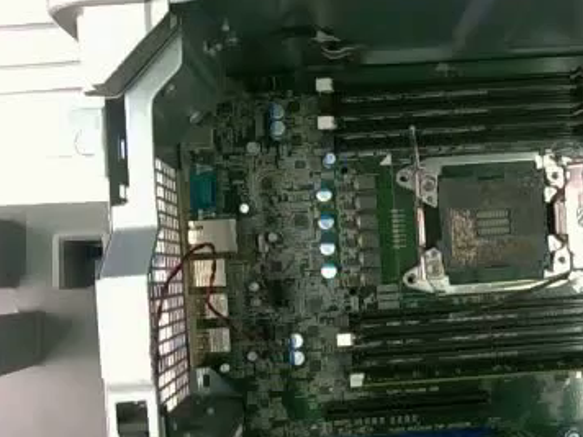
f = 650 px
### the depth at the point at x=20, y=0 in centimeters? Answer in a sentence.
Along the camera's viewing axis, the point at x=20, y=0 is 39.7 centimeters out.

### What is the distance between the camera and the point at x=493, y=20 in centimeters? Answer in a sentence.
The camera depth at the point at x=493, y=20 is 30.1 centimeters.

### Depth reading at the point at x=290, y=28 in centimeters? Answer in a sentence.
Seen from the camera, the point at x=290, y=28 lies at a depth of 30.4 centimeters.

